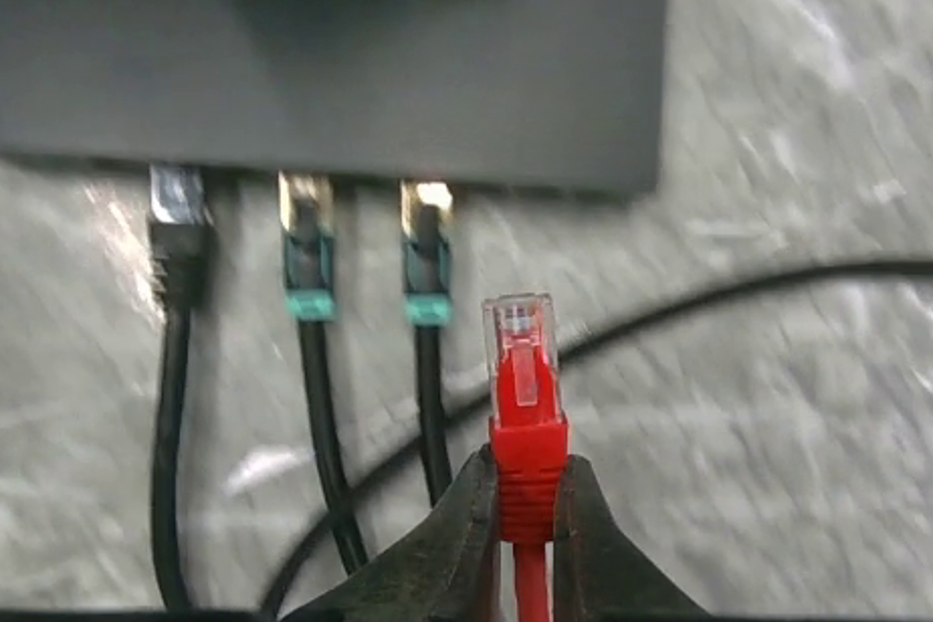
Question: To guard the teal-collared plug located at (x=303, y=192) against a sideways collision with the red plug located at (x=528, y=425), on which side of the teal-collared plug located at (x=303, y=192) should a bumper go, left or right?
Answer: right

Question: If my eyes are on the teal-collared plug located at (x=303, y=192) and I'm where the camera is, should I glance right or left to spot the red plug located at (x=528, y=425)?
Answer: right

